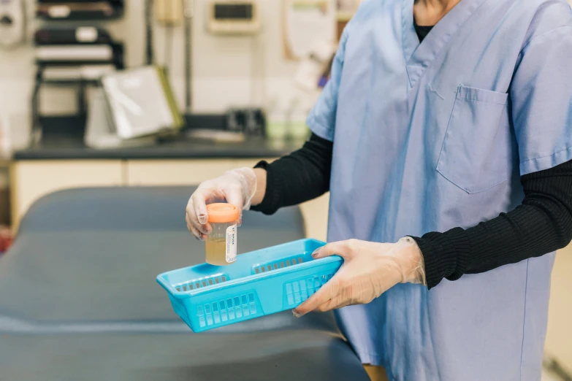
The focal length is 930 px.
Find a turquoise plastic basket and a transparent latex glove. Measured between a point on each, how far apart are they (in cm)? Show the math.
Turquoise plastic basket: at (248, 285), depth ≈ 120.1 cm
Transparent latex glove: at (366, 272), depth ≈ 121.8 cm
Offset in the image plane ≈ 15.5 cm
Depth offset = 121.8 - 120.1 = 1.7 cm
Straight-line distance = sqrt(offset in the image plane^2 + depth offset^2) = sqrt(15.5^2 + 1.7^2) = 15.6 cm
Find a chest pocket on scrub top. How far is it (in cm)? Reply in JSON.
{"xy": [476, 141], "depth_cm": 127.3}
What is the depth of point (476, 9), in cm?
131.1
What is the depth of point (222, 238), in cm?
133.5
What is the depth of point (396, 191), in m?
1.365
